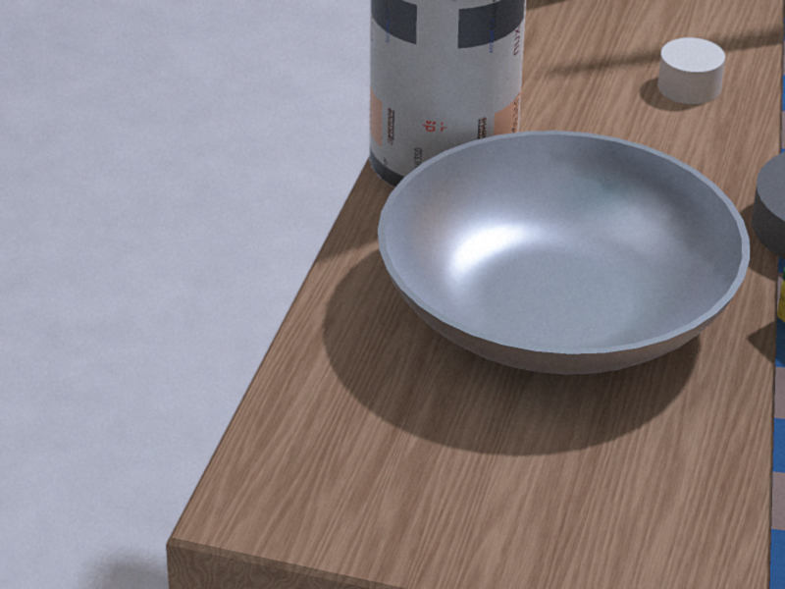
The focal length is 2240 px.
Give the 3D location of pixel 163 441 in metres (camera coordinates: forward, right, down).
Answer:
(1.820, -0.186, 0.119)

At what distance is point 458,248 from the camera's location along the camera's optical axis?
942 millimetres

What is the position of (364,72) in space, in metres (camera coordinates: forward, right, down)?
(2.258, -0.028, -0.224)

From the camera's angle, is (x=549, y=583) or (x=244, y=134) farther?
(x=244, y=134)

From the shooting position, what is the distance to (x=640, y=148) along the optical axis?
3.122 ft

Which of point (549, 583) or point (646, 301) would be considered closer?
point (549, 583)

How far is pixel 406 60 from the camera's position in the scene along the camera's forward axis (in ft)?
3.08

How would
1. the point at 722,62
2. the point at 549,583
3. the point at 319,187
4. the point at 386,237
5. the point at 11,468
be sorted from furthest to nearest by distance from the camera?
the point at 319,187
the point at 11,468
the point at 722,62
the point at 386,237
the point at 549,583

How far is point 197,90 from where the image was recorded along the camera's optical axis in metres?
2.23

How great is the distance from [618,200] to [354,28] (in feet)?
4.57

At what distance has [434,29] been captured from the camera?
92.4 cm

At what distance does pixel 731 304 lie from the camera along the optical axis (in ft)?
3.04

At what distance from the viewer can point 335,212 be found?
2070 millimetres

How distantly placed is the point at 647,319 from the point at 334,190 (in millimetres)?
1198

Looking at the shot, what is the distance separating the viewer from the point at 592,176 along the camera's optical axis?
96.1cm

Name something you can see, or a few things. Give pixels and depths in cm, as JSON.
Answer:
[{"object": "bowl", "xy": [563, 249], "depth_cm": 95.0}]

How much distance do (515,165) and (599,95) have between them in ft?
0.35

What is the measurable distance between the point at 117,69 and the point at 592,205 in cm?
136.0
